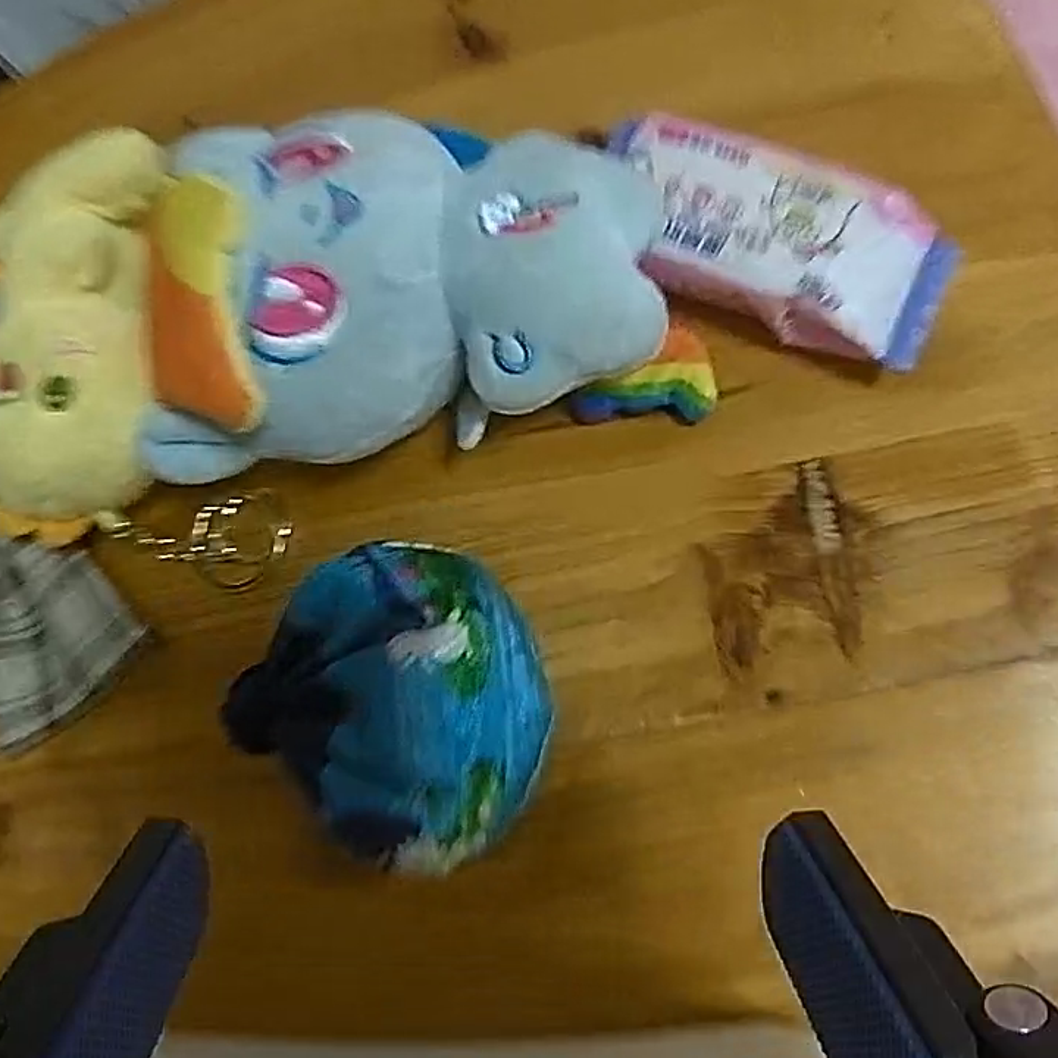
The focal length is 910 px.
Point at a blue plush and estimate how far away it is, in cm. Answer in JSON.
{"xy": [397, 688], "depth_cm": 20.1}
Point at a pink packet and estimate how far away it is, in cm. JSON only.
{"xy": [822, 250], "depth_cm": 19.8}
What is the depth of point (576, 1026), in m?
0.206
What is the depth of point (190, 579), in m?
0.251
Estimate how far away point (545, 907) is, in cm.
21.3
